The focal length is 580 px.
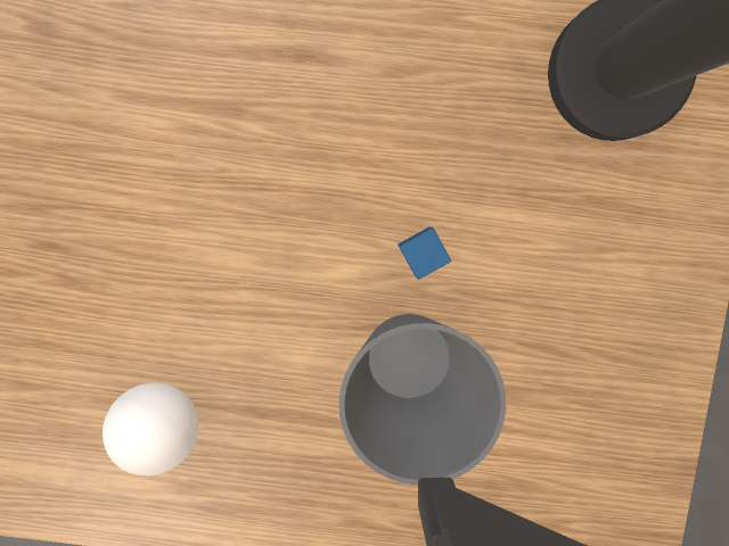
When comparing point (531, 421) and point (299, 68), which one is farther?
point (531, 421)

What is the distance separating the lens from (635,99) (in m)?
0.367

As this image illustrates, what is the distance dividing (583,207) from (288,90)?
0.705 ft

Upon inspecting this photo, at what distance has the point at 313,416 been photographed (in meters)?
0.411

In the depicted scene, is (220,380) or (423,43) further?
(220,380)

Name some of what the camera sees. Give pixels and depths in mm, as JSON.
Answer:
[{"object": "cup", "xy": [422, 400], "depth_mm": 398}, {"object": "cube", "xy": [424, 253], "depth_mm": 373}, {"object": "ball", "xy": [150, 429], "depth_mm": 355}]

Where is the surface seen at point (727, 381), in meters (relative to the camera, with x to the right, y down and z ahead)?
(0.256, 0.077, 0.408)

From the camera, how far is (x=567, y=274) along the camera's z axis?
0.400m

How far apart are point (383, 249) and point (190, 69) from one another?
176mm

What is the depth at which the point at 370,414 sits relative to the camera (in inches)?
14.00

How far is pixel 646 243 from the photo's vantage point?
0.397 metres

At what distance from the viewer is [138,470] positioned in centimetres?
36.1

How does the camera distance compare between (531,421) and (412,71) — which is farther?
(531,421)

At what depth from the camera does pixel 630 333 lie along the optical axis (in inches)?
15.91

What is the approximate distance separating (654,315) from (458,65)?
21.9 cm

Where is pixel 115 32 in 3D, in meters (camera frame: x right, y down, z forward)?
(-0.165, -0.160, 0.383)

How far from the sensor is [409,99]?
387 mm

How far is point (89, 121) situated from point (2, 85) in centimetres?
6.1
